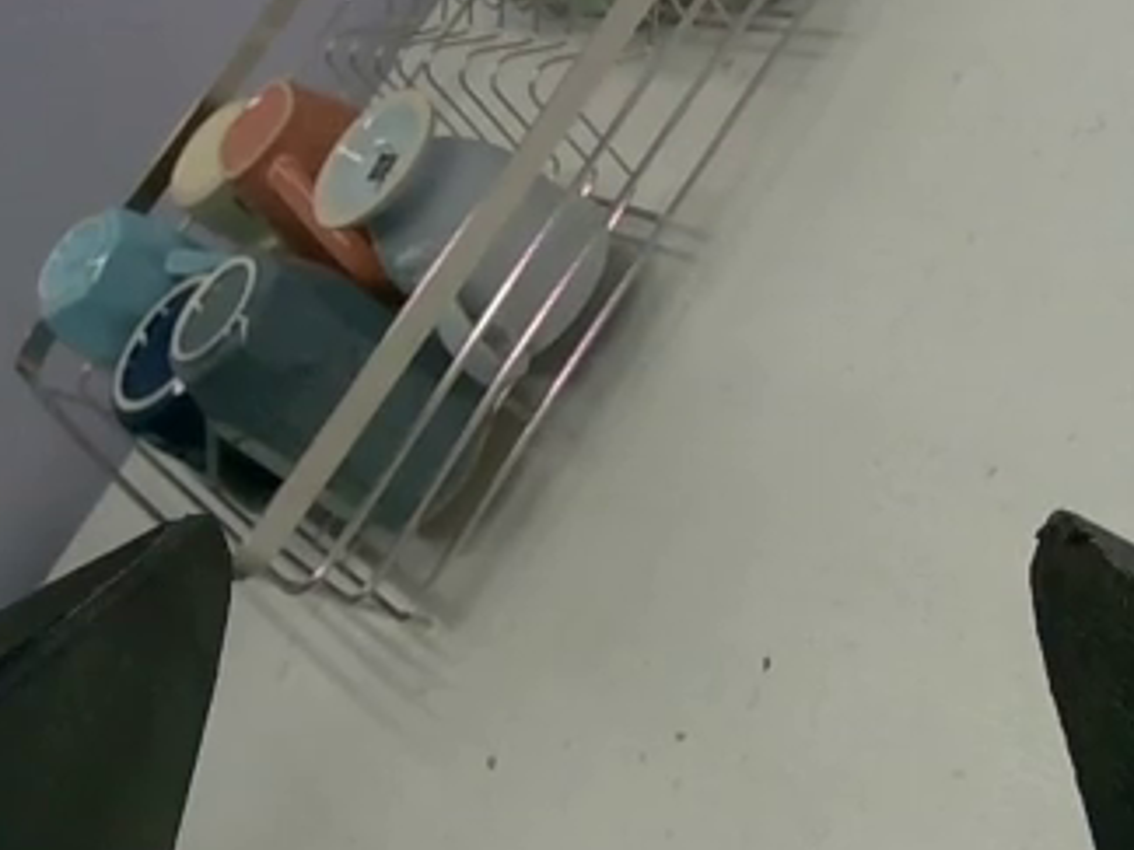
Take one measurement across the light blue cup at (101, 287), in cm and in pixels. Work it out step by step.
True size: about 7.2 cm
Opposite edges: (56, 331), (170, 222)
Size in pixels = sqrt((170 - 56)^2 + (331 - 222)^2) = 158 px
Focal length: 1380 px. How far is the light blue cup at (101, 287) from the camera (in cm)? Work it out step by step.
Distance from the camera = focal length * true size / size in pixels = 1380 * 7.2 / 158 = 62.9 cm
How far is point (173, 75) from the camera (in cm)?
83.7
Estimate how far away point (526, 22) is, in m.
0.789
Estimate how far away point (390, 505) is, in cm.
55.7
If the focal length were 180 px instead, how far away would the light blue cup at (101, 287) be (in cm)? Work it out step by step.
Distance from the camera = focal length * true size / size in pixels = 180 * 7.2 / 158 = 8.2 cm
